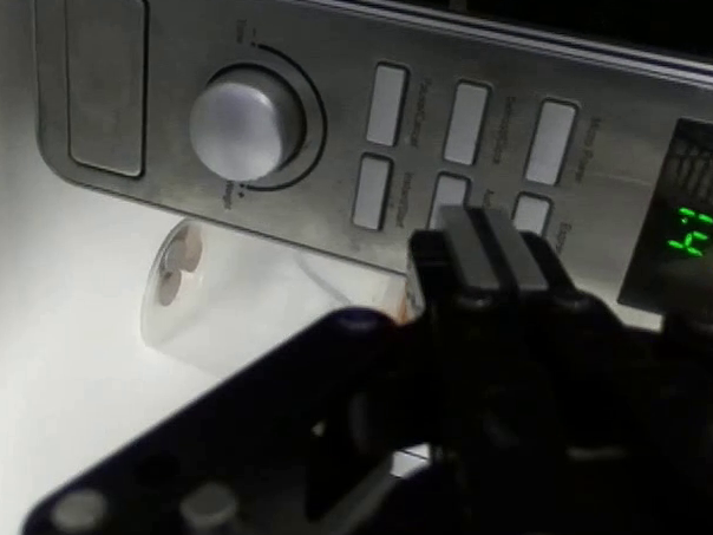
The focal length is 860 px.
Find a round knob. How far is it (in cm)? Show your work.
Location: (247, 122)
Endpoints: (205, 166), (287, 84)
Size in pixels = sqrt((287 - 205)^2 + (166 - 84)^2) = 116 px
True size: about 3.3 cm
Depth = focal length * true size / size in pixels = 860 * 3.3 / 116 = 24.5 cm
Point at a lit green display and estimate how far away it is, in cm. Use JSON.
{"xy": [691, 229], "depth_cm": 21.4}
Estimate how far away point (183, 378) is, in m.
0.494
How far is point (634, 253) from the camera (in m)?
0.222
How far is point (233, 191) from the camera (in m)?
0.260
